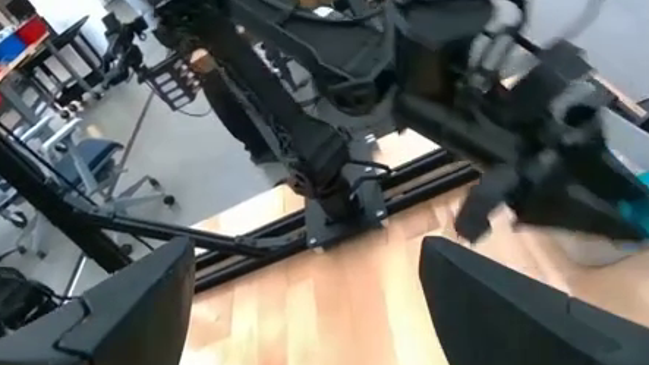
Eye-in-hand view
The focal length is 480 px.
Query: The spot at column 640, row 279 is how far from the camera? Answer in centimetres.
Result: 48.7
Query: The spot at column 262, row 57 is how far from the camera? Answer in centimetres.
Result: 59.2
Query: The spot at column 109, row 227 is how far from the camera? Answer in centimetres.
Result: 67.8
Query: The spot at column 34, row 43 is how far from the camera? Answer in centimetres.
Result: 479.5
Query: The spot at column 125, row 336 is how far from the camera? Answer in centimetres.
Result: 6.4
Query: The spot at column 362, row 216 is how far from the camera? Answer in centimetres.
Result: 70.2
